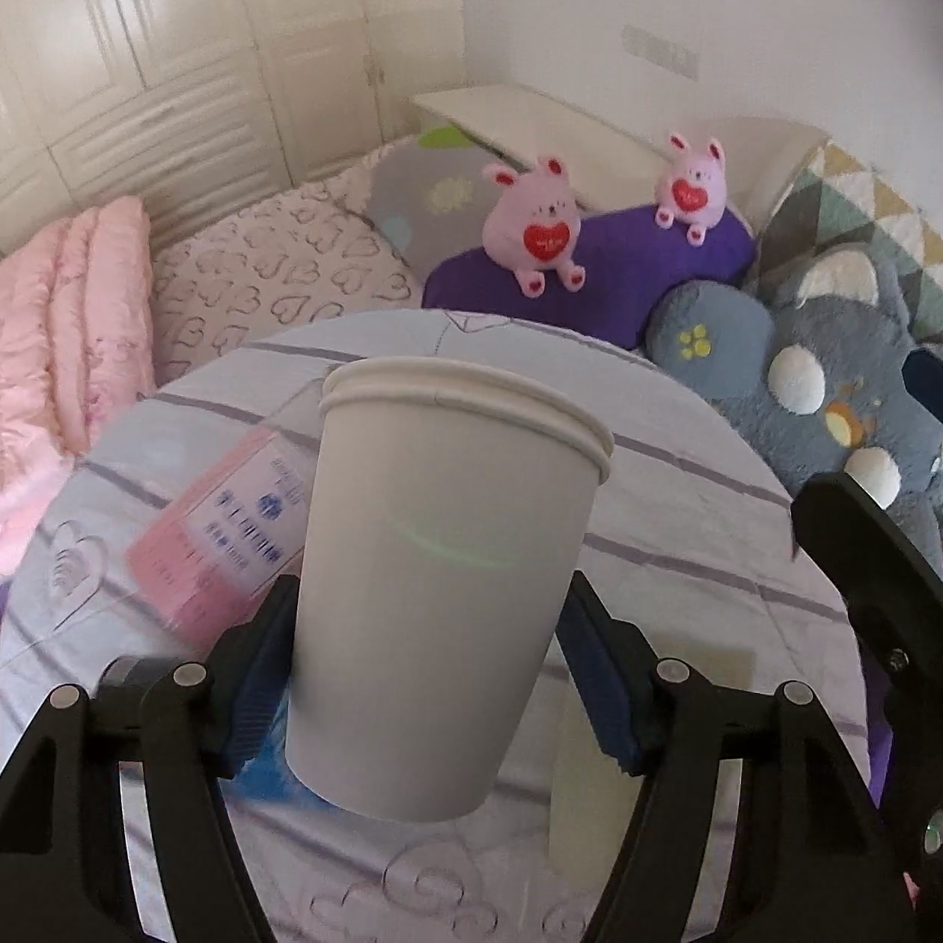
I'm trying to tell which is farther from the camera, the white paper cup or the pink quilt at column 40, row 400.
a. the white paper cup
b. the pink quilt
b
How about the white paper cup, does it exceed 1 inch across?
a. No
b. Yes
b
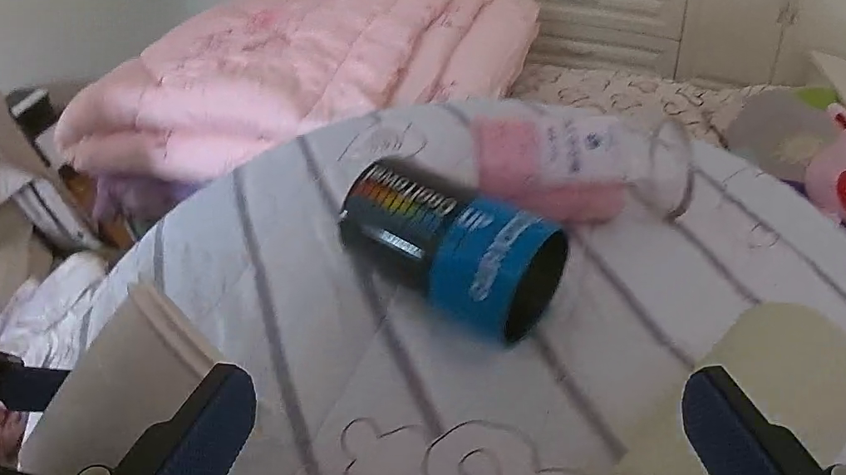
How about the blue-and-black can, does it exceed 1 inch across?
a. No
b. Yes
b
